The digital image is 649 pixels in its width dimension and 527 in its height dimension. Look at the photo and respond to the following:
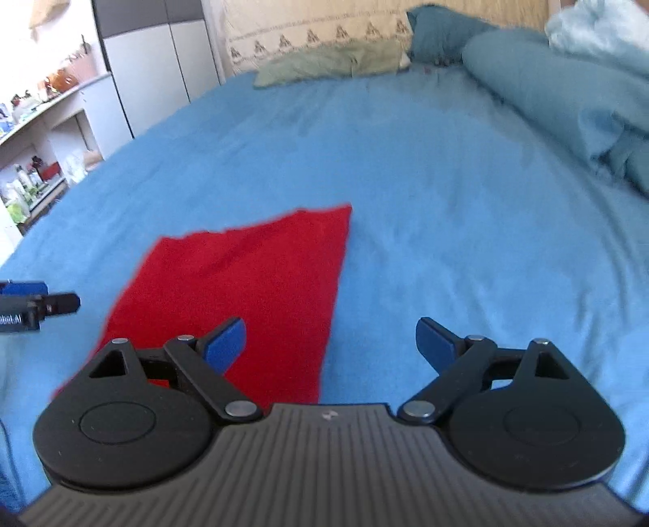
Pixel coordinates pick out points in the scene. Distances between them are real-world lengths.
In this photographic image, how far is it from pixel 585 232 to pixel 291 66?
52.01 inches

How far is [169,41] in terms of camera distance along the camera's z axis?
115.0cm

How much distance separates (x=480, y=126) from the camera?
53.6 centimetres

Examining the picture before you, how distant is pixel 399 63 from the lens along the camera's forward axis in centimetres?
106.7

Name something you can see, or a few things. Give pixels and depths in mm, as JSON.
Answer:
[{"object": "wardrobe", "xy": [154, 61], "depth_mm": 1075}]

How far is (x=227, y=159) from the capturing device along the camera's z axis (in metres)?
0.575

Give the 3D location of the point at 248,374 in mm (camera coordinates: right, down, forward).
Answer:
(-57, 84, 202)

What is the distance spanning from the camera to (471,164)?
1.385 ft

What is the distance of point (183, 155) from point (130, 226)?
1.022 feet

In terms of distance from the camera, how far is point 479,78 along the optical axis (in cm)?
79.7

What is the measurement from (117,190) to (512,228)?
0.769 m

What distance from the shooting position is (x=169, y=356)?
0.078m

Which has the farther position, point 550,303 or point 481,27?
point 481,27

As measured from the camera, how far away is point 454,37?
109.0cm

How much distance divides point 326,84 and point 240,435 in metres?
1.300

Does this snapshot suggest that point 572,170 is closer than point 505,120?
Yes

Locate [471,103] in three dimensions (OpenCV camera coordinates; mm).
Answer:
(391, -423, 681)

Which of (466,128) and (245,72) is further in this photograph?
(245,72)
